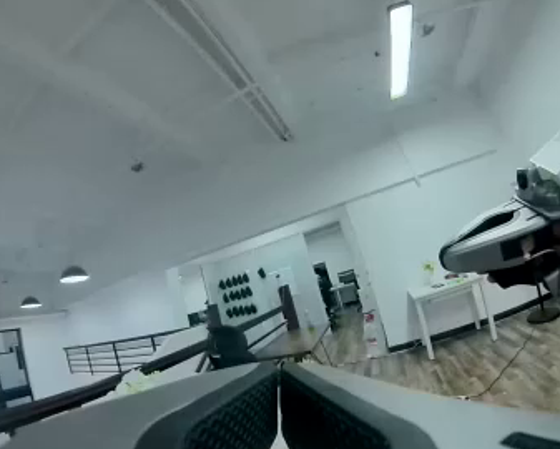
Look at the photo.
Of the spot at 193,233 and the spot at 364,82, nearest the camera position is the spot at 364,82.
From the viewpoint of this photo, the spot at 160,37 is 1.9 m away.
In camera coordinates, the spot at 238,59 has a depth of 2.2 m.
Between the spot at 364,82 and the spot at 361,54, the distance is 0.5 m.
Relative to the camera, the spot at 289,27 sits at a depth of 2.1 m.
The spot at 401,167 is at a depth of 3.2 m.
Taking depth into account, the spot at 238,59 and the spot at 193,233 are 2.8 m apart.
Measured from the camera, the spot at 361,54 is 2.6 m away.
